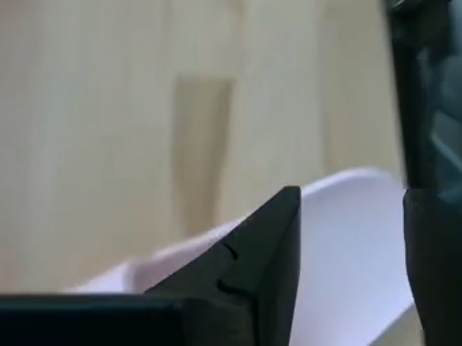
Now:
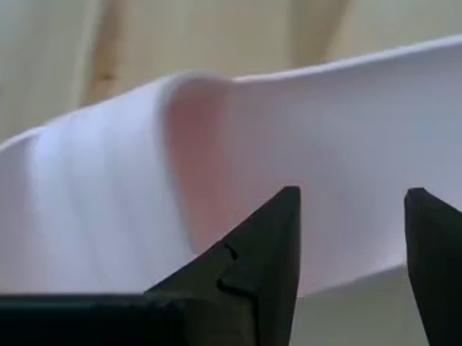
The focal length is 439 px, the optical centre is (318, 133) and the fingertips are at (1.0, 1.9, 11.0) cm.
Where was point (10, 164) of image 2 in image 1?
out of view
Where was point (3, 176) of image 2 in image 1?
out of view
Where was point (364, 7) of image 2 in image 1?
[237, 171]
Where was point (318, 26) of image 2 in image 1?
[200, 195]
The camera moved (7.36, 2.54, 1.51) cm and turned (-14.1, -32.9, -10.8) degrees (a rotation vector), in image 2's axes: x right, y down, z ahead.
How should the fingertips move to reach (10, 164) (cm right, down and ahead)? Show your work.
In image 1: out of view, so can't triangulate
Depth: about 18.4 cm
Right of the camera: about -13.1 cm
Down from the camera: about 1.3 cm
Offset = (right, down, depth) - fingertips = (-13.1, 1.3, 18.4) - (1.0, 1.9, 11.0) = (-14.1, -0.6, 7.4) cm
Between the fingers? no
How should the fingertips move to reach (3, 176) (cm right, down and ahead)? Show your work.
In image 1: out of view, so can't triangulate
Depth: about 18.4 cm
Right of the camera: about -13.4 cm
Down from the camera: about 1.8 cm
Offset = (right, down, depth) - fingertips = (-13.4, 1.8, 18.4) - (1.0, 1.9, 11.0) = (-14.4, -0.1, 7.4) cm
Between the fingers? no
